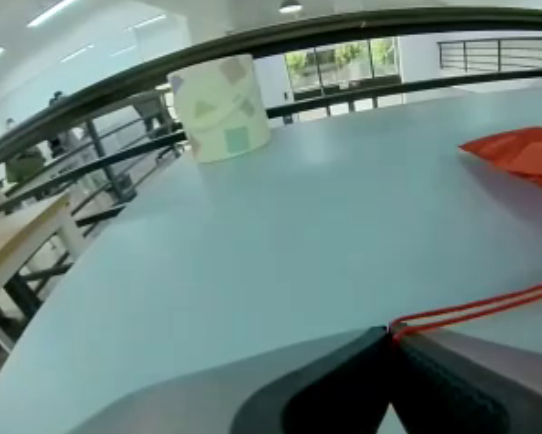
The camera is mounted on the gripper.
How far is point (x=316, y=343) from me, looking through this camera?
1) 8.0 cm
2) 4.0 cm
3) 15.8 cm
3
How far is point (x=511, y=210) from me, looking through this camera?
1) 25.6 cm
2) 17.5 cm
2
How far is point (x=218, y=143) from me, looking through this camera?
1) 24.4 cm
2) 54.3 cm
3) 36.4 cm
2
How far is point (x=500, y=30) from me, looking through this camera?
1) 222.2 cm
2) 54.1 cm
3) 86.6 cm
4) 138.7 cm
2
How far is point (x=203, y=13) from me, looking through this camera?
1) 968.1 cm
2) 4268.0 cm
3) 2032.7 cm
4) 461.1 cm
4
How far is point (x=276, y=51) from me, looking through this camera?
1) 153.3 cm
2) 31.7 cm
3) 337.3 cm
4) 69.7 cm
4
